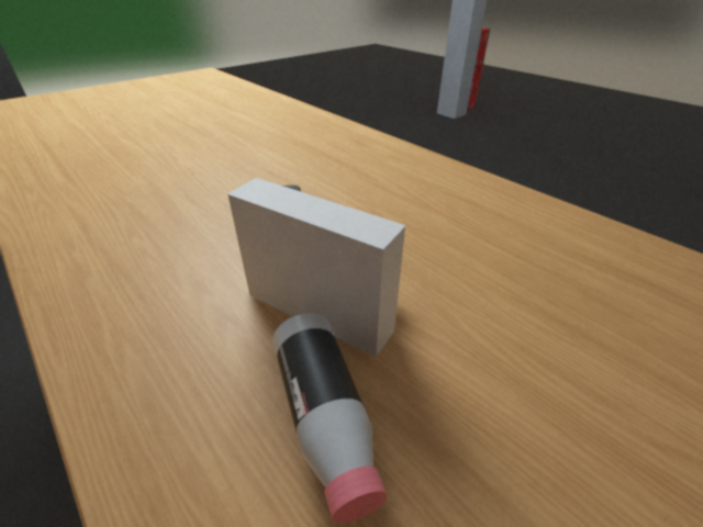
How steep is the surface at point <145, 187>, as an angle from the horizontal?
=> Approx. 0 deg
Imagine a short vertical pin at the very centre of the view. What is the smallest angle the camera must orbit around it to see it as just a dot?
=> Approx. 52 deg
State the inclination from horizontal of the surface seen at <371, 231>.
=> Approx. 0 deg
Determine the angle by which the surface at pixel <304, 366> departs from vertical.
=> Approx. 70 deg
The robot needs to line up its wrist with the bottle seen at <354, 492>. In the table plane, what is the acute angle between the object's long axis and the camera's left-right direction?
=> Approx. 70 deg
